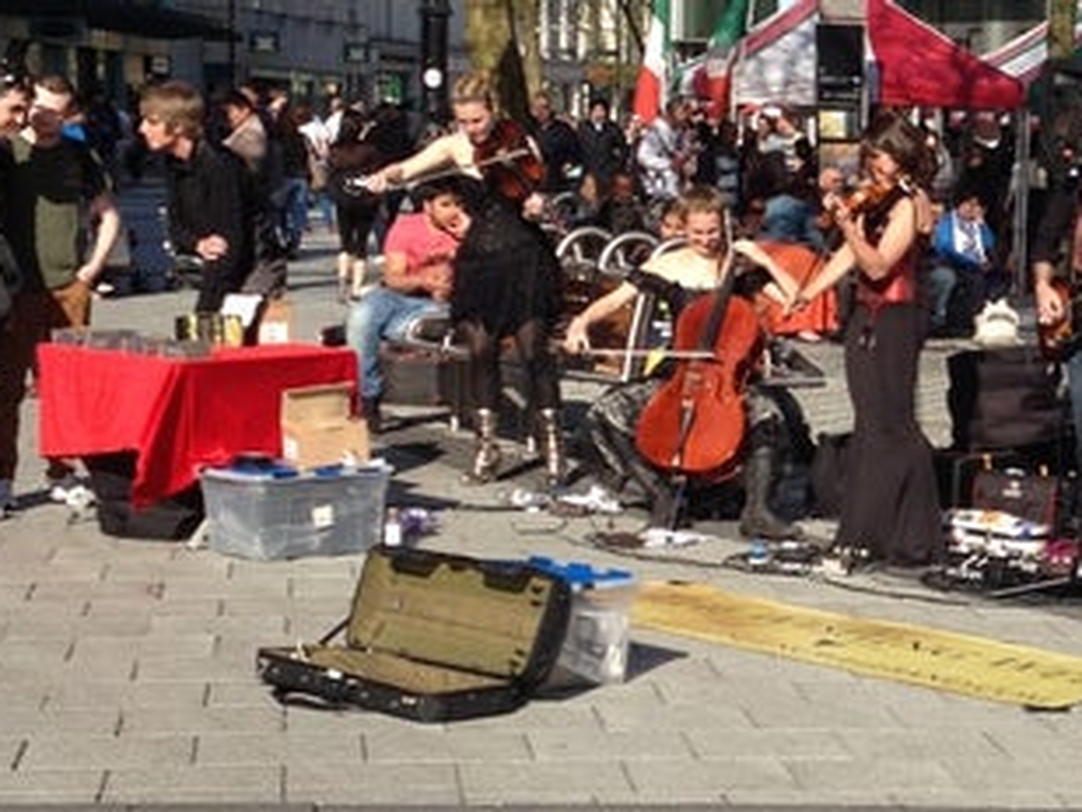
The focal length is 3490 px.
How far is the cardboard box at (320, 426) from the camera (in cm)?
1190.6
